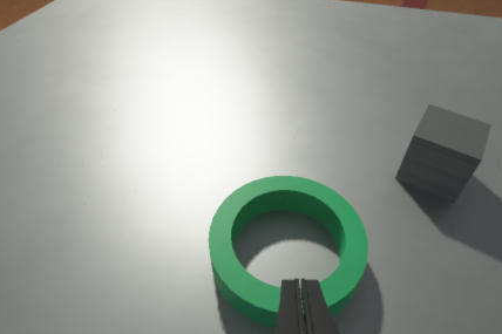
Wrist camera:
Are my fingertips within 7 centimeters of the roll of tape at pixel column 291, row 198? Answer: Nope.
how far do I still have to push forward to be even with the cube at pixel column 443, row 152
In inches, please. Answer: 4.6 inches.
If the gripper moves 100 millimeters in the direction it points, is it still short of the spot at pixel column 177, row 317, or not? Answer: Nope.
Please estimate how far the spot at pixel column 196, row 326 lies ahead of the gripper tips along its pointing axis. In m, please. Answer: 0.040 meters.
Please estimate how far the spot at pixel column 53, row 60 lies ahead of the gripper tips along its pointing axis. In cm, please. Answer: 28.8 centimeters.
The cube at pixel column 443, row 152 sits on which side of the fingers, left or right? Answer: Right.
